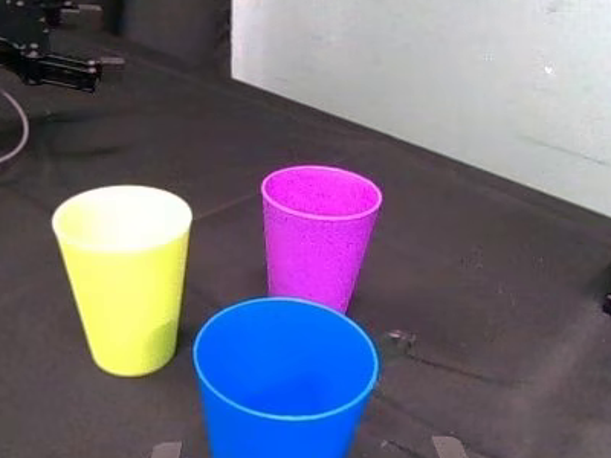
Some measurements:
Quick check: width of the yellow-green cup at <121, 234>? (in centimetres) Leave out the unit.
5.4

Guess the length of the yellow-green cup at <121, 234>. (in centimetres) Leave out the unit.
9.4

How far away from the viewer does the blue cup at <287, 368> sit? (in centimetres) Leave out the unit.
24.8

